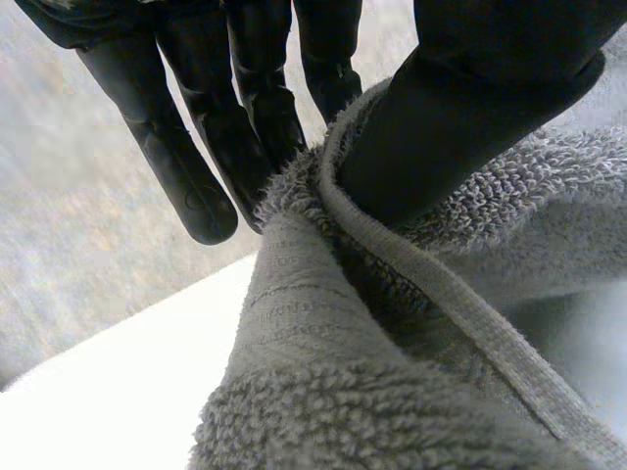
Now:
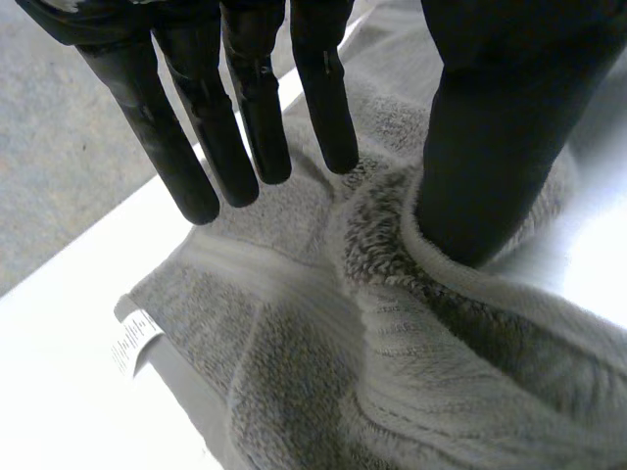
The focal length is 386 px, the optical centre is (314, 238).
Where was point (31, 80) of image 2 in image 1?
[149, 180]
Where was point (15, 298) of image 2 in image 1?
[78, 357]
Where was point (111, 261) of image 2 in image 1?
[167, 348]
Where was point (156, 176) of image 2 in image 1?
[224, 271]
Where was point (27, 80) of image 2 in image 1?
[146, 179]
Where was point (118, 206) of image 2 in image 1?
[185, 290]
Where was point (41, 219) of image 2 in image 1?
[120, 290]
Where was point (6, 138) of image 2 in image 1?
[115, 221]
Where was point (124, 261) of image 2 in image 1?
[179, 352]
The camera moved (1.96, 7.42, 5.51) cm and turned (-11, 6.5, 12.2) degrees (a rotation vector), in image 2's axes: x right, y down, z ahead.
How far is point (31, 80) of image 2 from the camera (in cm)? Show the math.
In image 1: (149, 180)
Lens distortion: small
With the camera's turn undone = (149, 180) rotated by (11, -6.5, -12.2) degrees = (68, 141)
Shift in y = 141 − 80 = 61 px
Pixels from centre = 141 − 238 = -97 px
Depth = (focal length × move down − pixels from centre × move ahead) ÷ shift = (386 × 7.42 − (-97) × 5.51) ÷ 61 = (2864.12 − (-534.47)) ÷ 61 = 3398.59 ÷ 61 = 55.7 cm
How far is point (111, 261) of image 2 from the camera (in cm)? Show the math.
In image 1: (167, 348)
Lens distortion: small
With the camera's turn undone = (167, 348) rotated by (11, -6.5, -12.2) degrees = (142, 308)
Shift in y = 308 − 261 = 47 px
Pixels from centre = 308 − 238 = 70 px
Depth = (focal length × move down − pixels from centre × move ahead) ÷ shift = (386 × 7.42 − 70 × 5.51) ÷ 47 = (2864.12 − 385.7) ÷ 47 = 2478.42 ÷ 47 = 52.7 cm
